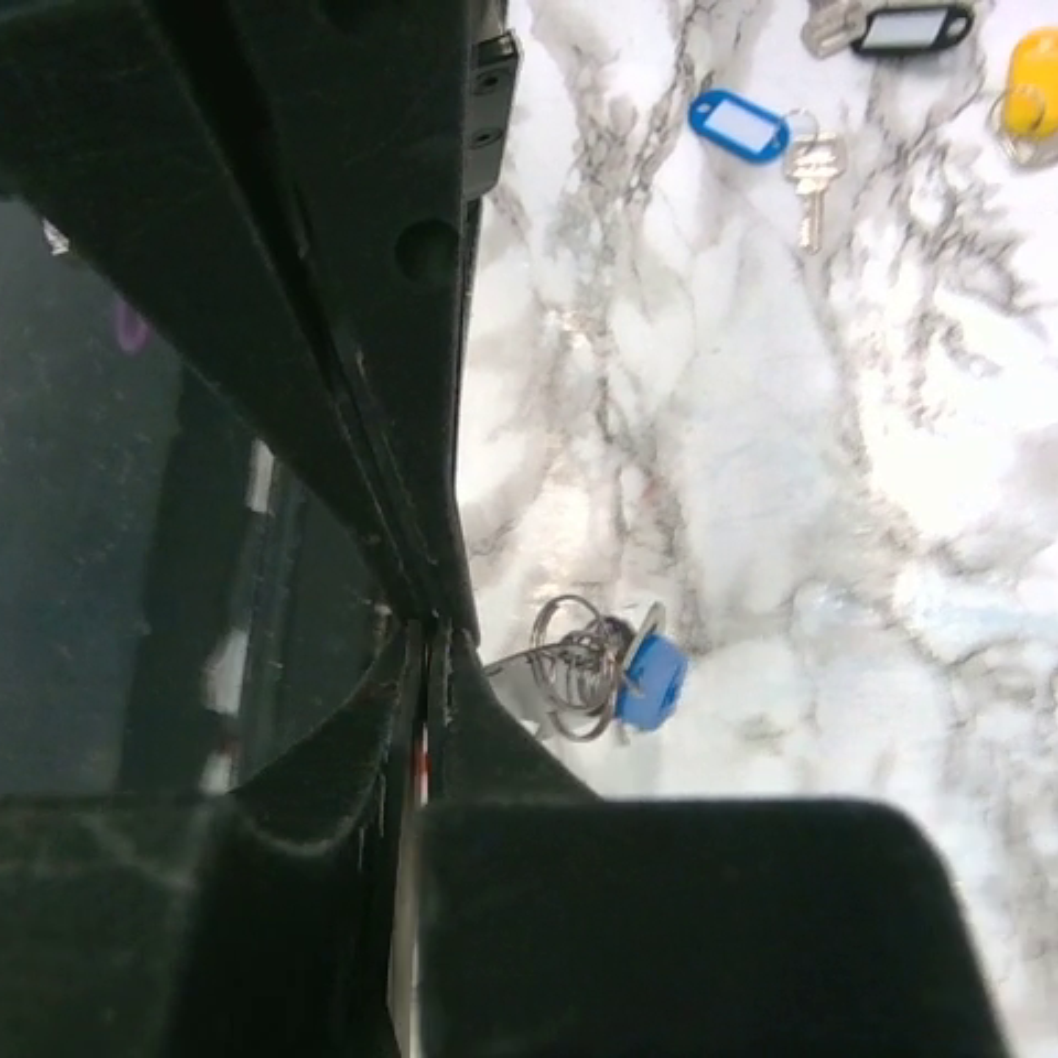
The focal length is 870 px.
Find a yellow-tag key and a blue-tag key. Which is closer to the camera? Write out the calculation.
Yellow-tag key: at (1043, 60), depth ~ 33.7 cm
Blue-tag key: at (724, 120), depth ~ 37.9 cm
Compare the depths: 33.7 < 37.9
Closer: yellow-tag key
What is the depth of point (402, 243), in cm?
9.9
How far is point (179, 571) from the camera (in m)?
0.426
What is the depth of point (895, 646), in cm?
31.8
